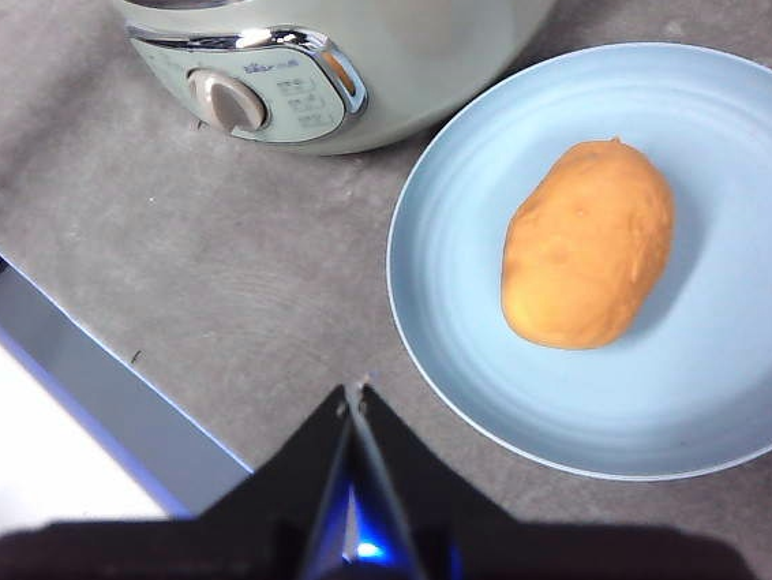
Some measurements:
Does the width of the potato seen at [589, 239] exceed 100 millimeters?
No
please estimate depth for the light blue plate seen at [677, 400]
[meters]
Around 0.254 meters
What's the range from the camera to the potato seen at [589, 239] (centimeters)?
Around 23.5 centimeters
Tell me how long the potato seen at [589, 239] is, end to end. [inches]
Around 3.5 inches
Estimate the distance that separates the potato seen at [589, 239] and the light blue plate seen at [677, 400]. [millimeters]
Around 80 millimeters
